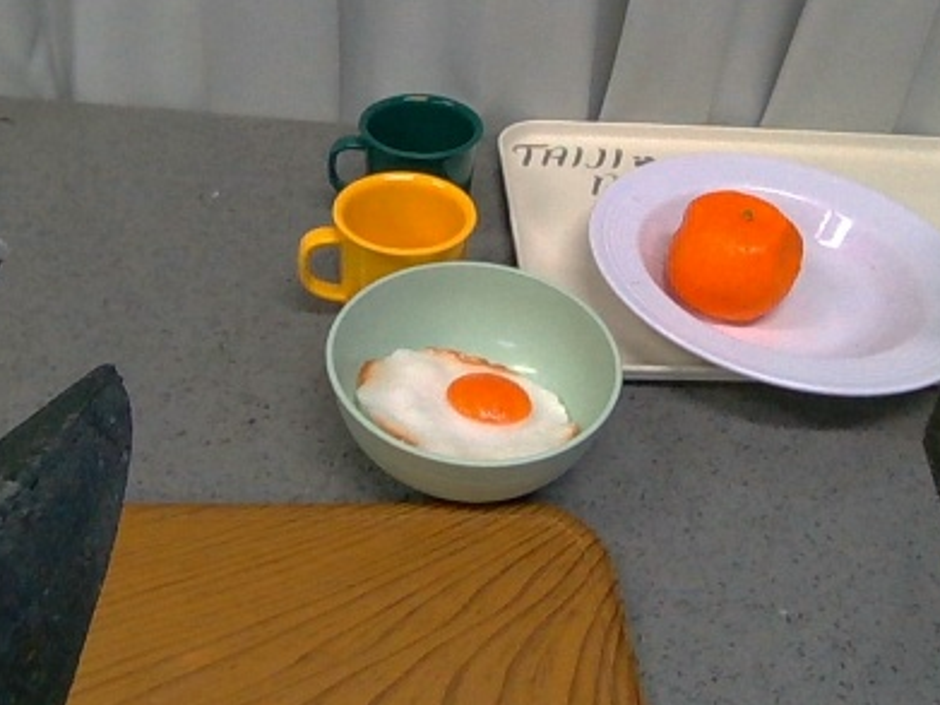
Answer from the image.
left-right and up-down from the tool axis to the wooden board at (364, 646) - 35 mm to the left, 250 mm down
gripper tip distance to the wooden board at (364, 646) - 295 mm
